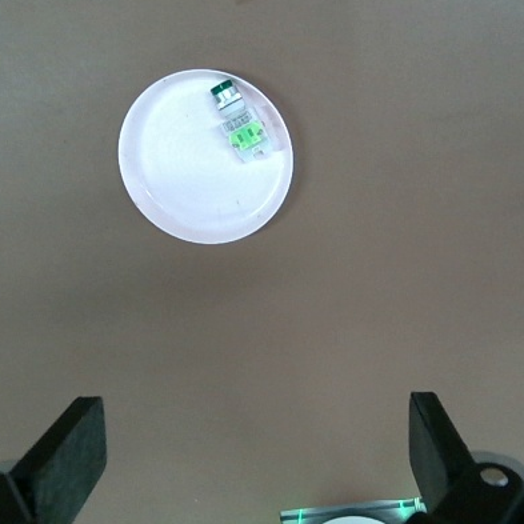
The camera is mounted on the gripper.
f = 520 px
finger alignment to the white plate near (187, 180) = left 10.6 cm and up 5.9 cm
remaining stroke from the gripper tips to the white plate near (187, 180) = 40.3 cm
